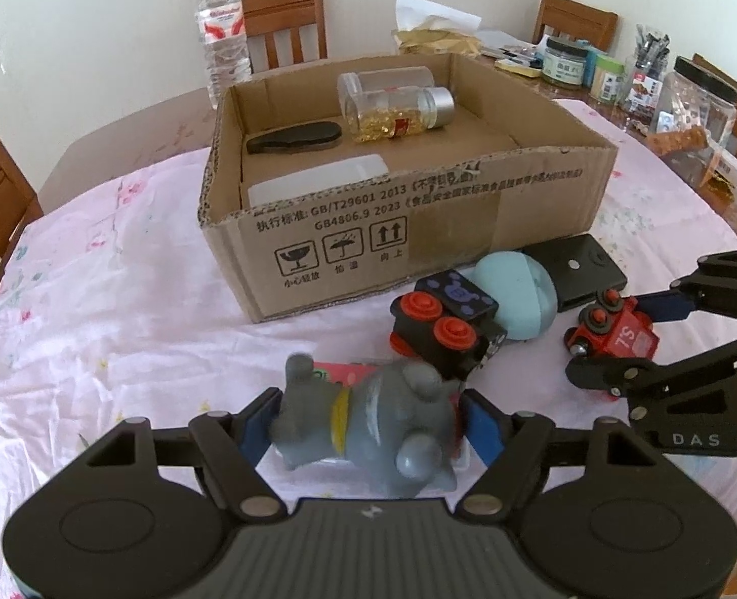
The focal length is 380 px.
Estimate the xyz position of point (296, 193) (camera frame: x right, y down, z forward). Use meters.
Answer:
(-0.040, -0.058, 0.200)

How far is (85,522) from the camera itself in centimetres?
4.3

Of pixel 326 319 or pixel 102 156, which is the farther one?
pixel 102 156

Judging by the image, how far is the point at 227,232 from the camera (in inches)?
6.20

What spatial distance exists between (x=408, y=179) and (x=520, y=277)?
0.08 meters

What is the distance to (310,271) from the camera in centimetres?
19.2

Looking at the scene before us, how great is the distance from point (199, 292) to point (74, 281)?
0.13 metres

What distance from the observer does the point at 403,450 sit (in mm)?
112

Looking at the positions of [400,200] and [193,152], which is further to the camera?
[193,152]

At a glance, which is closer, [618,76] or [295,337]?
[295,337]

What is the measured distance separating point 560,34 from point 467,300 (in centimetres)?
150.6

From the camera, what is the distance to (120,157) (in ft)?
1.28

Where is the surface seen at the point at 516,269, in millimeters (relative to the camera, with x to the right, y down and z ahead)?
(84, -17, 202)

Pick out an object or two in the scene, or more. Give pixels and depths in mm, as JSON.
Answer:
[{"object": "grey elephant figurine", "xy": [376, 437], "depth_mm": 115}]

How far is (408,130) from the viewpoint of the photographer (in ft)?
1.00

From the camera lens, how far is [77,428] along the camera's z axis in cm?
16.3

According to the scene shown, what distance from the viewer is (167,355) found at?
19.5 cm

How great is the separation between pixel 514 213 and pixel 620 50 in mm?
1300
